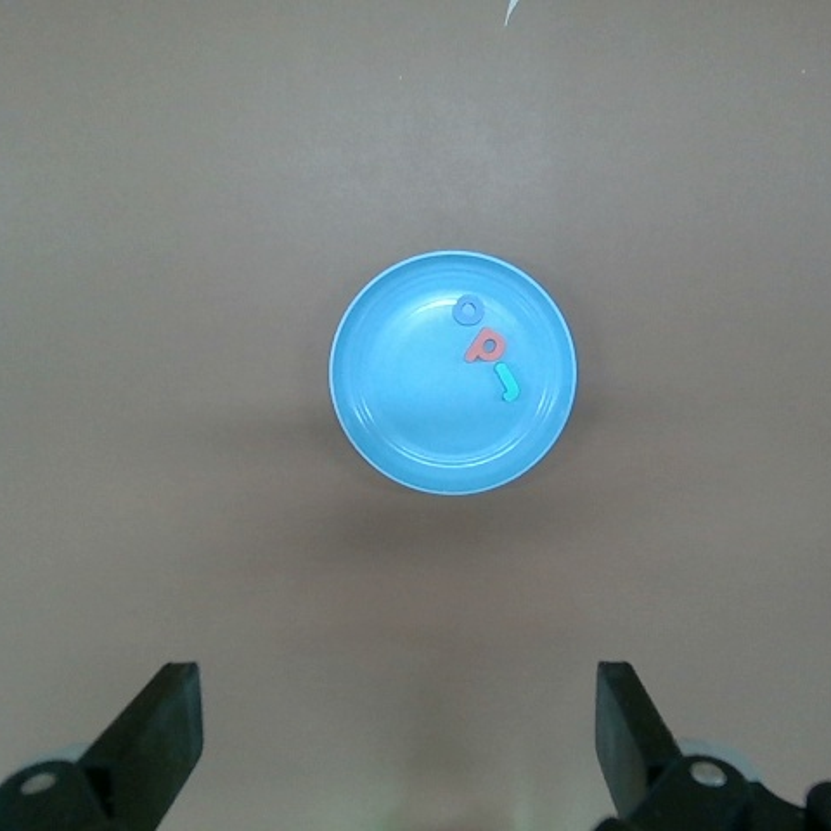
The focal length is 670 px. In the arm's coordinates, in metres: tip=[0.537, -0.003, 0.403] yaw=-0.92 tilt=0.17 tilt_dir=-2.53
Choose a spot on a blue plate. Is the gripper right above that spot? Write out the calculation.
Blue plate: pixel (450, 354)
Going straight down, the gripper lands at: (433, 375)
Offset right in the image: about 0.015 m
Offset up in the image: about 0.018 m
Image right, in the arm's axes = (cos(yaw), sin(yaw)) = (cos(-0.92), sin(-0.92)) = (0.606, -0.796)
Image up, in the arm's axes = (-sin(yaw), cos(yaw)) = (0.796, 0.606)
Move = offset right * image right + offset up * image up = 0.015 * (0.606, -0.796) + 0.018 * (0.796, 0.606) = (0.023, -0.001) m
Target = tip + move = (0.537, -0.003) + (0.023, -0.001) = (0.560, -0.004) m
Distance to move = sqrt(0.023^2 + (-0.001)^2) = 0.023 m
Lined up (within 0.02 m)? 0.023 >= 0.02, so no
